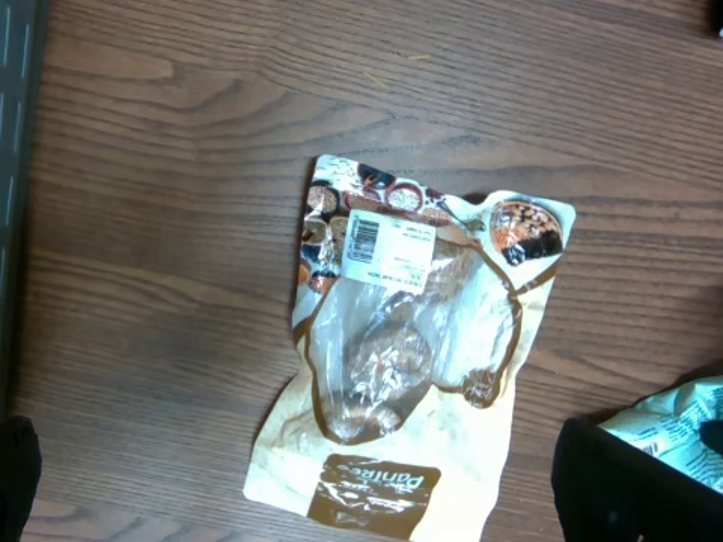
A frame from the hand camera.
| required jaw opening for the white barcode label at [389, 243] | 48mm |
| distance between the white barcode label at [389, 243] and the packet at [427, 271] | 27mm |
